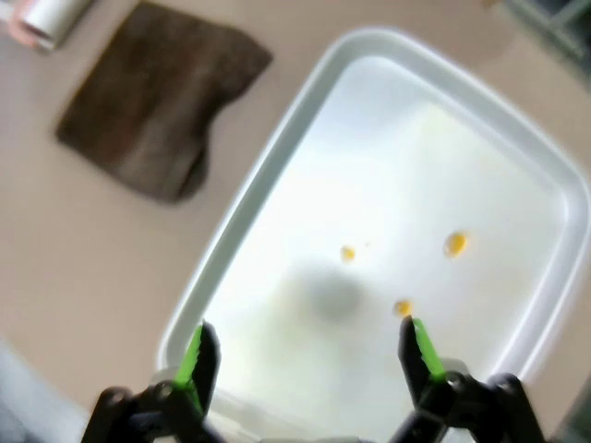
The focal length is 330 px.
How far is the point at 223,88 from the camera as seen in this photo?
0.250 metres

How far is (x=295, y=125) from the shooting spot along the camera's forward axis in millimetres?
247

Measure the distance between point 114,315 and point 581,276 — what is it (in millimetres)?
464

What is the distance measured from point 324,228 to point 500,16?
0.309 meters

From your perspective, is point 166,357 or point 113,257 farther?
point 113,257

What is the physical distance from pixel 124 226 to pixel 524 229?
358mm

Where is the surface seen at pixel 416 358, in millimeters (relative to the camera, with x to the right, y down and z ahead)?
(46, 50, 117)

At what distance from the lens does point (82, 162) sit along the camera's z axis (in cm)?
26.6

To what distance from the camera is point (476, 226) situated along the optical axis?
0.263 meters

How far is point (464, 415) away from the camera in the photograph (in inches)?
3.36

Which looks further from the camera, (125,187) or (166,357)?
(125,187)

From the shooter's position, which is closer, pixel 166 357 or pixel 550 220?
pixel 166 357

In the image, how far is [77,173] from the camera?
26.6 centimetres

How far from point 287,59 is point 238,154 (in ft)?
0.309

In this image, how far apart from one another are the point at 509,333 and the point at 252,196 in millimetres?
262

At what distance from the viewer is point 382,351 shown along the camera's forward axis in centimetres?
26.2

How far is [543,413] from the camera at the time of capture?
256mm

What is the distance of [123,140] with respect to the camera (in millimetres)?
253

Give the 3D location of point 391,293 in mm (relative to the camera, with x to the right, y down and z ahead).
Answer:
(78, 52, 262)

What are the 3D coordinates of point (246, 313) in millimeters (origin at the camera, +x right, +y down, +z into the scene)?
(-40, 68, 262)

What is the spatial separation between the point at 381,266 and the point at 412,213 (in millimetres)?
49
